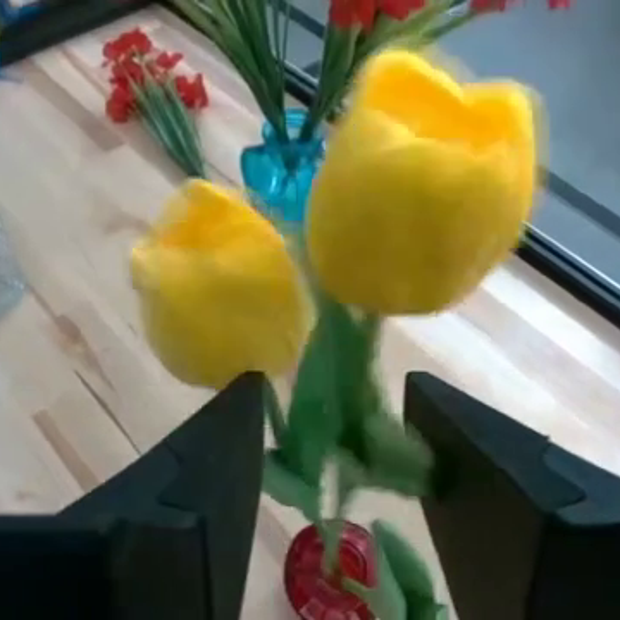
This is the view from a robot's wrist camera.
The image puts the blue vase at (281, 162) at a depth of 42.9 centimeters.
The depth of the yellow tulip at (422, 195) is 7.4 centimeters.
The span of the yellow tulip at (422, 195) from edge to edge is 2.9 centimeters.
